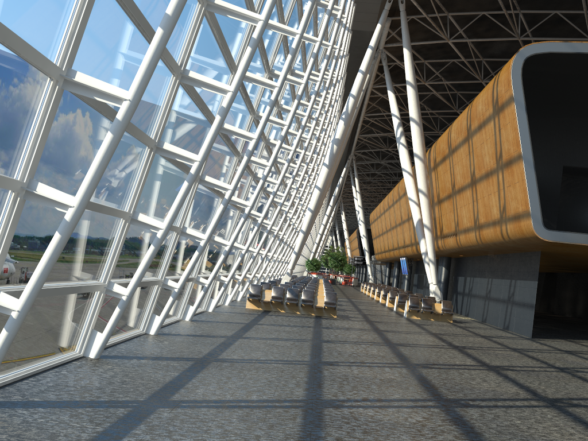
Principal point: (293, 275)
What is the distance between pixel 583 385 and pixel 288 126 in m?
8.67

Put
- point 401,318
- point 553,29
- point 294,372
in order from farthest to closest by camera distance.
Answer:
point 553,29, point 401,318, point 294,372

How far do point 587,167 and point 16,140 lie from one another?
20.7 metres

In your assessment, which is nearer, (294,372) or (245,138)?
(294,372)

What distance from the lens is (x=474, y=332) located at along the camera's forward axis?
17472 mm

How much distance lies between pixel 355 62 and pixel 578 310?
22.6 m

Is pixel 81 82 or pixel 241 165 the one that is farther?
pixel 241 165

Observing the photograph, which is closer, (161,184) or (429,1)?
(161,184)

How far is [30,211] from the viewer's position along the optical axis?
518cm

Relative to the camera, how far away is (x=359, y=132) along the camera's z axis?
46.7 metres

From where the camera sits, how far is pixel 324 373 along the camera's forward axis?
8146 mm

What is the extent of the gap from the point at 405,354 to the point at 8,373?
7.68 meters

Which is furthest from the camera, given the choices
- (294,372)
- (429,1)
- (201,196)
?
(429,1)

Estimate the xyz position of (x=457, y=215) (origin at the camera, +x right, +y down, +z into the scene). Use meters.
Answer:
(6.77, -2.50, 20.91)

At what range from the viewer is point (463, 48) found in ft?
113

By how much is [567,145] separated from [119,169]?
18526mm

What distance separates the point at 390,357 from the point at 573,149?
1431cm

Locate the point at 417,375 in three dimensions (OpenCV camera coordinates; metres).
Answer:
(2.12, 1.73, 8.73)

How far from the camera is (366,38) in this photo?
2689 cm

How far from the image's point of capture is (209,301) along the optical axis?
15.7 meters

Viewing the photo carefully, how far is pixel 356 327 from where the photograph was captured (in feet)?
50.9

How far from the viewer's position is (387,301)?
88.8 ft

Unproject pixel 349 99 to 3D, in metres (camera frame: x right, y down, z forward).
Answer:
(2.59, -8.25, 23.69)
